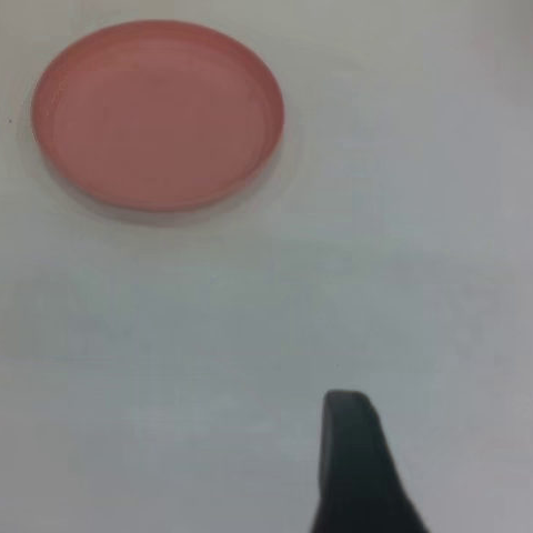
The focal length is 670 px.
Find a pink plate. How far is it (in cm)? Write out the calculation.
Location: (159, 113)
Edge pixels: (32, 116), (283, 116)
Size in the image = 283 - 32 = 251 px
True size ≈ 20.1 cm
Distance from the camera = focal length · true size / size in the image = 670 · 20.1 / 251 = 53.7 cm
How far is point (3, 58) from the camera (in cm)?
58.5
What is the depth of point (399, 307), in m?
0.481
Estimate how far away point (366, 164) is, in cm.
54.5
